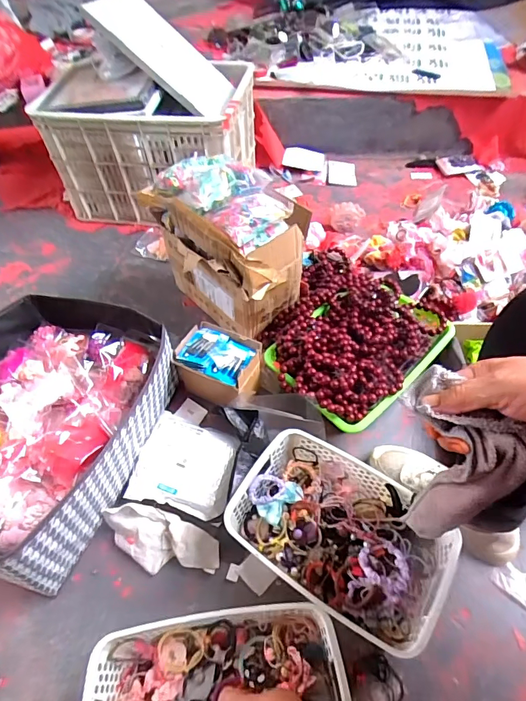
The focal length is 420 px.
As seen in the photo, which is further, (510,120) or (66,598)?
(510,120)

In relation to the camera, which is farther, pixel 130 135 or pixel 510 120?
pixel 510 120

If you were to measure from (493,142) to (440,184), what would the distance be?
0.679ft

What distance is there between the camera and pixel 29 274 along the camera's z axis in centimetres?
113.4

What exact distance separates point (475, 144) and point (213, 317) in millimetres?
1000

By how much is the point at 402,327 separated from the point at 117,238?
2.770 feet

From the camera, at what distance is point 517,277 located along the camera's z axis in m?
0.903

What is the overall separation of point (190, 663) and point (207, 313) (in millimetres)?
664

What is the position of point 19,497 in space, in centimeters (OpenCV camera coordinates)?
(-34.8, 21.1, 59.4)

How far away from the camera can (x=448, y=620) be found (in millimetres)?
603

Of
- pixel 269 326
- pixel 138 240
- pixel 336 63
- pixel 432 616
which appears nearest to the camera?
pixel 432 616

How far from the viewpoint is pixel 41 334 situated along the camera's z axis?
0.804 meters

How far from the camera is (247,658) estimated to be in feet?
1.742

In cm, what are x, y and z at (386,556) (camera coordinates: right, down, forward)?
(17.1, 28.5, 57.4)

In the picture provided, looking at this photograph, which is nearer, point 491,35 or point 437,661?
point 437,661

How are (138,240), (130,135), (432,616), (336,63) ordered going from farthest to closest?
(336,63) > (138,240) > (130,135) > (432,616)

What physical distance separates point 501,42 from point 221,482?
171.1 centimetres

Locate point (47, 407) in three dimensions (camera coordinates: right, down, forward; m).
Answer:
(-0.335, 0.088, 0.646)

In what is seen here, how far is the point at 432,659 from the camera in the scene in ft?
1.870

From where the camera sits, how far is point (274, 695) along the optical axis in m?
0.419

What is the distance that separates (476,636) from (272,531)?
12.44 inches

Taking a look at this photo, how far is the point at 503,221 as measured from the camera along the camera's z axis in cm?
97.7

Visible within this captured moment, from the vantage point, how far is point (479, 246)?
2.993ft
